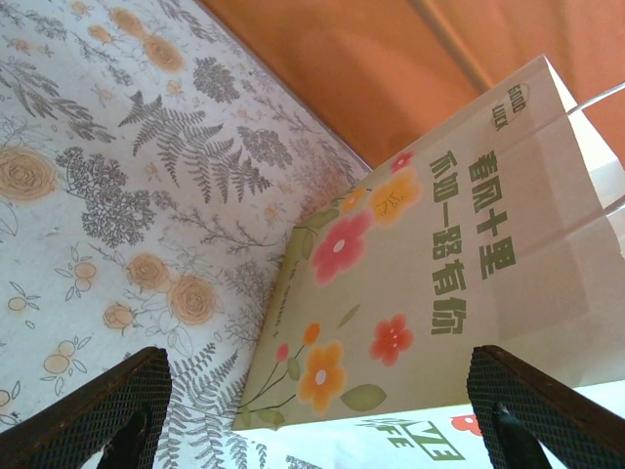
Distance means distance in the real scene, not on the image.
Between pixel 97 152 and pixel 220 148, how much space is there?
119 mm

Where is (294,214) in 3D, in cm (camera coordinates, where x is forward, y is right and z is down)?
(42.1, -2.0, -2.1)

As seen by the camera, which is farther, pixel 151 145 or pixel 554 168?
pixel 151 145

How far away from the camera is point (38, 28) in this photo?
0.989ft

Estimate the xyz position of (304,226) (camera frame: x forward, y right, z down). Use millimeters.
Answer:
(387, -9, -7)

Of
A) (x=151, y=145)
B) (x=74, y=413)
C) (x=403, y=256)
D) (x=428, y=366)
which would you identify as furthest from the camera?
(x=151, y=145)

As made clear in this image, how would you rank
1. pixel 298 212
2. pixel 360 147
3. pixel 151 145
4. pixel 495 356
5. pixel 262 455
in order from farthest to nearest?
pixel 360 147, pixel 298 212, pixel 151 145, pixel 262 455, pixel 495 356

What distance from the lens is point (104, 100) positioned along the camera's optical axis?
31.7 cm

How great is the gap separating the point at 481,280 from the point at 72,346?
0.243 metres

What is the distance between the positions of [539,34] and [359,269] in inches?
15.02

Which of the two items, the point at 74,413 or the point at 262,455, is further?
the point at 262,455

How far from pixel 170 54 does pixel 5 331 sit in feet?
0.969

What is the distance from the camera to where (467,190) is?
22.2 cm

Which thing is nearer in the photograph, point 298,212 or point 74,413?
point 74,413

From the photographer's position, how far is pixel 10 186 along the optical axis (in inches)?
9.72

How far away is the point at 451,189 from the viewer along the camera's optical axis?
0.234 m

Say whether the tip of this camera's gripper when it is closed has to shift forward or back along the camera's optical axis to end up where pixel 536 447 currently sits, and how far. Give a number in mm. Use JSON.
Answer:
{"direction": "back", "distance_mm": 17}

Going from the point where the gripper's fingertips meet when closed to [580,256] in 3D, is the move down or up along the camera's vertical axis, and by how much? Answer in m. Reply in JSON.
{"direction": "up", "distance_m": 0.024}

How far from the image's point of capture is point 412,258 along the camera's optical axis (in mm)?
229

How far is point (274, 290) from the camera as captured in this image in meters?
0.357

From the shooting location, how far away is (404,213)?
259 millimetres

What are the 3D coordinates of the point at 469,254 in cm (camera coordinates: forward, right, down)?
(19.6, 8.1, 1.1)

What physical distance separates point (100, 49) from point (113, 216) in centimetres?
16.1

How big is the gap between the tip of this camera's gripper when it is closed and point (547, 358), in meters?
0.098

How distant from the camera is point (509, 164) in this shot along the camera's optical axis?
207 mm

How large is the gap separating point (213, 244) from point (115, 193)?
3.45 inches

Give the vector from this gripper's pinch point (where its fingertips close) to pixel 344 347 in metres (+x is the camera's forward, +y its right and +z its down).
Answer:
(0.139, 0.018, 0.037)
